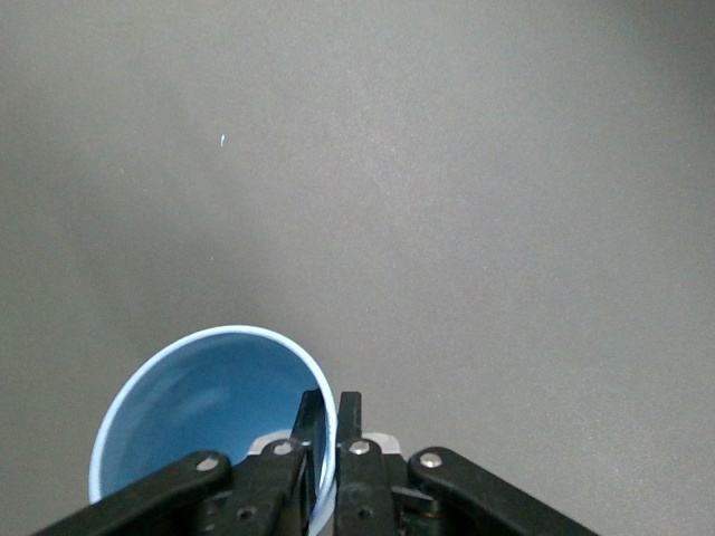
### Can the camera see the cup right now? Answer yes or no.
yes

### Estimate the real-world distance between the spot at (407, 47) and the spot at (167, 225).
About 209mm apart.

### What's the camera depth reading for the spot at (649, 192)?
Close to 267mm.

